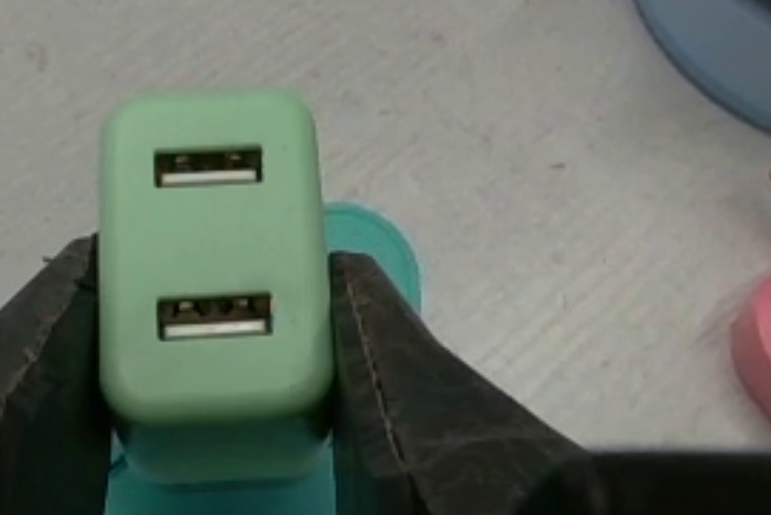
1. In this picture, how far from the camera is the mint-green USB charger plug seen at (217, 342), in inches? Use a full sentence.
The distance from the camera to the mint-green USB charger plug seen at (217, 342) is 4.7 in.
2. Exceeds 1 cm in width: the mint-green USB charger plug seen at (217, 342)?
yep
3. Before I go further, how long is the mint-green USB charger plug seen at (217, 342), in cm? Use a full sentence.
The maximum extent of the mint-green USB charger plug seen at (217, 342) is roughly 4.7 cm.
